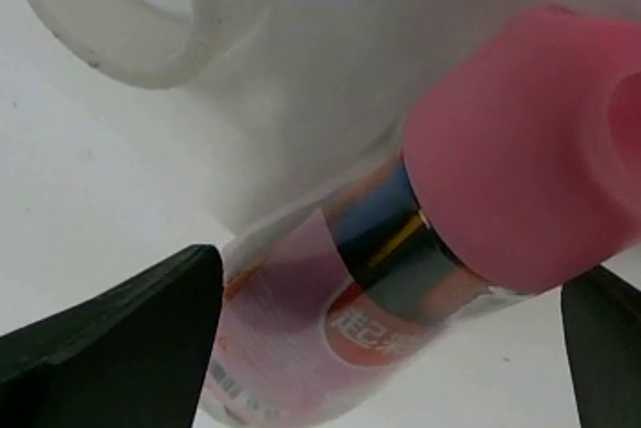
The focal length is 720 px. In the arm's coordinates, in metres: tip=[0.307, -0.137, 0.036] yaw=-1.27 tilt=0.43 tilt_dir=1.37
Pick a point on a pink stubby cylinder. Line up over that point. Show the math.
Pink stubby cylinder: at (561, 146)
Going straight down, the gripper lands at: (389, 268)
Offset right in the picture: about 0.033 m
Offset up in the picture: about 0.047 m
Picture right, in the arm's axes = (cos(yaw), sin(yaw)) = (cos(-1.27), sin(-1.27)) = (0.296, -0.955)
Picture up, in the arm's axes = (-sin(yaw), cos(yaw)) = (0.955, 0.296)
Move = offset right * picture right + offset up * picture up = 0.033 * (0.296, -0.955) + 0.047 * (0.955, 0.296) = (0.055, -0.018) m
Goal = tip + move = (0.307, -0.137) + (0.055, -0.018) = (0.362, -0.155) m
Length of the move = sqrt(0.055^2 + (-0.018)^2) = 0.058 m
Lined up to begin with (within 0.02 m)? 0.058 >= 0.02, so no
